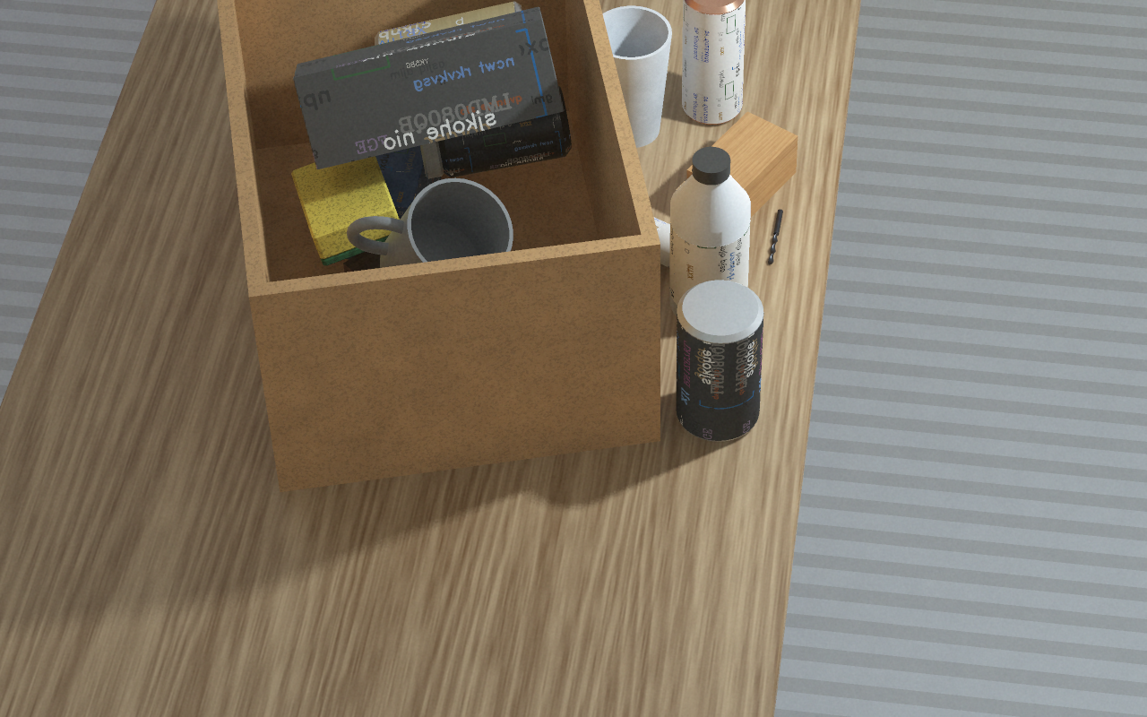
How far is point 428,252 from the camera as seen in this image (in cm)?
213.5

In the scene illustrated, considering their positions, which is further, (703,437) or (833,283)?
(833,283)

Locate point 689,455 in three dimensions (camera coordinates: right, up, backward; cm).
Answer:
(9.1, -7.6, -215.1)

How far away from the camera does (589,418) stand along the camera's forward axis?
6.985ft

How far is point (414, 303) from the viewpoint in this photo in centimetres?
200.4

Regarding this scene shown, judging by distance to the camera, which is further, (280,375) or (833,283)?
(833,283)

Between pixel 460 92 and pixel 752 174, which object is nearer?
pixel 460 92

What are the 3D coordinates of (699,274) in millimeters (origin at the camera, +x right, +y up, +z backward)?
(101, 67, -2195)

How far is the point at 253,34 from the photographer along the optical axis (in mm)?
2298

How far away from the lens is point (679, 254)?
7.195ft

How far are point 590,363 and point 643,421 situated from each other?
0.09 metres

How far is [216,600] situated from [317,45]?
1.690ft

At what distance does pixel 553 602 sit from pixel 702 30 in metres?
0.55

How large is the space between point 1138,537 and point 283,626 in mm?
1331

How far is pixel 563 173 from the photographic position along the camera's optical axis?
93.07 inches

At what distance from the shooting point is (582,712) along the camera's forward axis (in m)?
1.99

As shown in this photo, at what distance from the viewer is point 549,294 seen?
2.02 m
